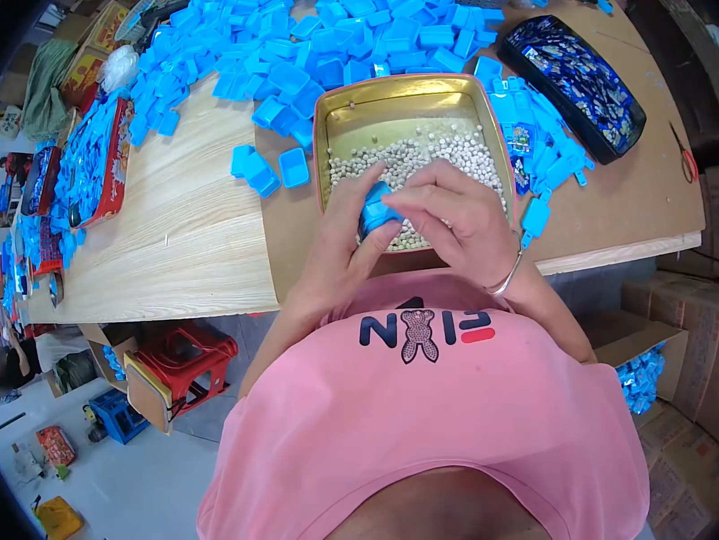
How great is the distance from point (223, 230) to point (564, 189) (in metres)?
0.589

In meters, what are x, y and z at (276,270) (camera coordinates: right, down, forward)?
(-0.135, 0.001, 0.433)

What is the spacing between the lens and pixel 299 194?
0.419 metres

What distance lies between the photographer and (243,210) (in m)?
0.445

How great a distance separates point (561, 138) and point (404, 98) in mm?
257

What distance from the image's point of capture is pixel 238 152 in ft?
1.346

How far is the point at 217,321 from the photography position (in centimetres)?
137.1

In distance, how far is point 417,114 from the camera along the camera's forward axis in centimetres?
36.6

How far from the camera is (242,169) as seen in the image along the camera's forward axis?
39.1cm

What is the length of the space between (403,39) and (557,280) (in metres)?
1.193

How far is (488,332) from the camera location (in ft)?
0.688

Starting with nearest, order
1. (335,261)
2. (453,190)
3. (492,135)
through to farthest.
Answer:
1. (453,190)
2. (335,261)
3. (492,135)

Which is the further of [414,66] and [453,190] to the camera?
[414,66]

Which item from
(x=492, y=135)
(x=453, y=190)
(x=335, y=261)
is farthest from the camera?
(x=492, y=135)

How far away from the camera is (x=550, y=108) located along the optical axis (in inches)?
11.87

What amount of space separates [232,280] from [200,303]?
0.100 m

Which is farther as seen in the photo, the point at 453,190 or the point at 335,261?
the point at 335,261

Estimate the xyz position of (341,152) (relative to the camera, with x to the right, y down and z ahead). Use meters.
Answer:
(-0.029, -0.175, 0.388)

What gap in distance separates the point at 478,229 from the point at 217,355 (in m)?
1.254

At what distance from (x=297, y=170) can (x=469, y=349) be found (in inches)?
13.26

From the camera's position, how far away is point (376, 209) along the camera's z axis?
9.57 inches

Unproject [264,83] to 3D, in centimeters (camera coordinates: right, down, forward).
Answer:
(-16.1, -30.6, 36.1)
